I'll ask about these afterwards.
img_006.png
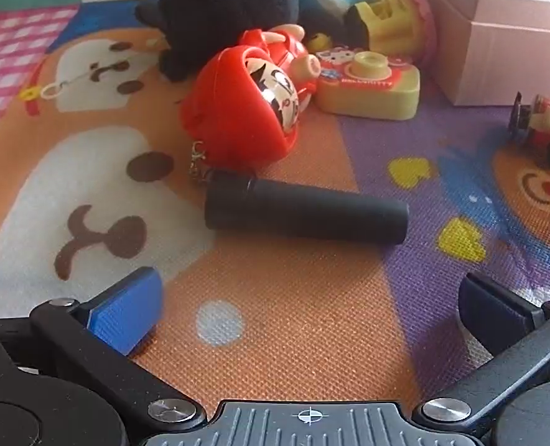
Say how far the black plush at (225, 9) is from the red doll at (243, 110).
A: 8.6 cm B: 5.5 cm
A
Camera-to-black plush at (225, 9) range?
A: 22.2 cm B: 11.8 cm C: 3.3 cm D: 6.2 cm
A
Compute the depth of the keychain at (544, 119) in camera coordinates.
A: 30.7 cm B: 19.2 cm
B
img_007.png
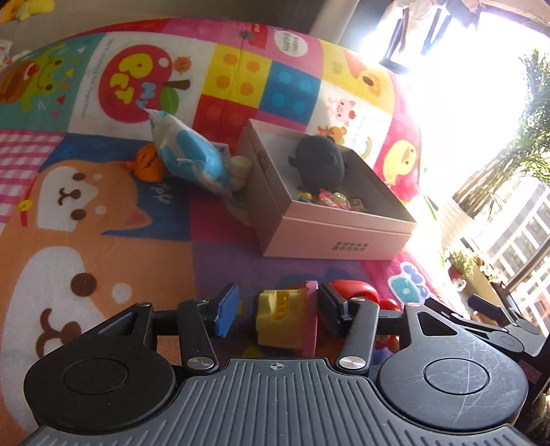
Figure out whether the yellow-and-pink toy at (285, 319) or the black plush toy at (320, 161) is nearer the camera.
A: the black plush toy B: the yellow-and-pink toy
B
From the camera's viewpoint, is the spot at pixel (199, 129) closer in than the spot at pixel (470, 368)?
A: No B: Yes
A
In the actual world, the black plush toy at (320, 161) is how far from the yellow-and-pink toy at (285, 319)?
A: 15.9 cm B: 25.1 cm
B
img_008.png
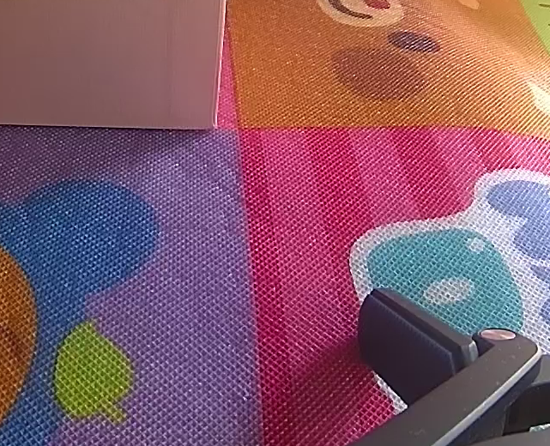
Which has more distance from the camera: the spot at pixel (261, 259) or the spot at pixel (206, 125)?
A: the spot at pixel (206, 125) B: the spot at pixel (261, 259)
A
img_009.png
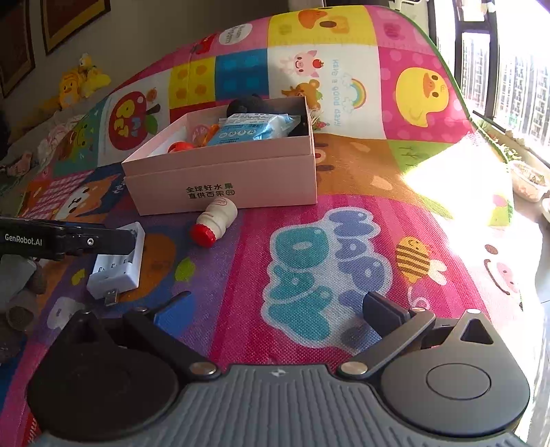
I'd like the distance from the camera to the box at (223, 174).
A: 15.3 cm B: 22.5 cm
B
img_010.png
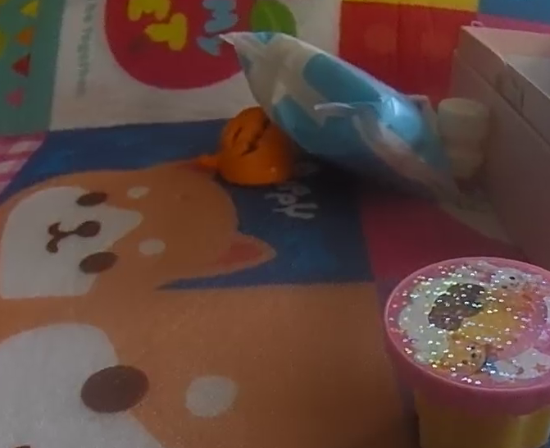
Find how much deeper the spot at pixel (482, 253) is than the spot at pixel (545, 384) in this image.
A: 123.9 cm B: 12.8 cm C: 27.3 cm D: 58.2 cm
B
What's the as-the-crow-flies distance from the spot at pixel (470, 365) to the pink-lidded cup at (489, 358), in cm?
0.5 cm
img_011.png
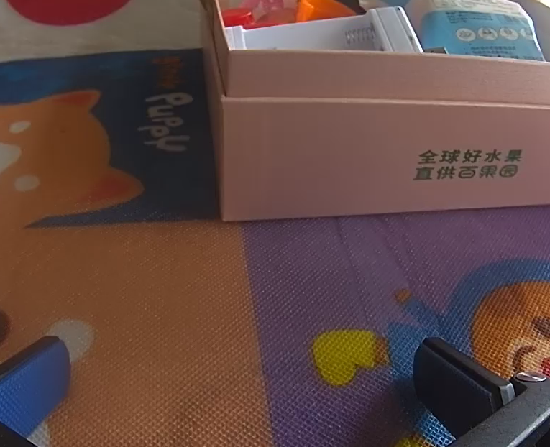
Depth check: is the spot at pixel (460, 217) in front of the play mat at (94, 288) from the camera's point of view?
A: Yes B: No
B
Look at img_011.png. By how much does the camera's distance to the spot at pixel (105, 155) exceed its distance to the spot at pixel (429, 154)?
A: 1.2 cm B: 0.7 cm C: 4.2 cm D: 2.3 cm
C
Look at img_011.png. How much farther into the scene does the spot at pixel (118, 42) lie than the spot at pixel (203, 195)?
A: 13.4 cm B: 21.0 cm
A
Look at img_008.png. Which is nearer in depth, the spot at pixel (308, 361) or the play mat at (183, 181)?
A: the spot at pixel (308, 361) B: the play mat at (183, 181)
A
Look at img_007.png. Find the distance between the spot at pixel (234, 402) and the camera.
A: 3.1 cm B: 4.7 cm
B
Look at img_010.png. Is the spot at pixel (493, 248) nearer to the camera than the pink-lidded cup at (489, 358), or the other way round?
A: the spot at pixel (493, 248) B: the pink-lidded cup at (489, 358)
B
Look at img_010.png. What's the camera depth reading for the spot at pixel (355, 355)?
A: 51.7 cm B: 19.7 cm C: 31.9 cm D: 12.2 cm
B
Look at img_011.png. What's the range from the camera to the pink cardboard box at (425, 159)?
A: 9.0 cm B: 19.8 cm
B
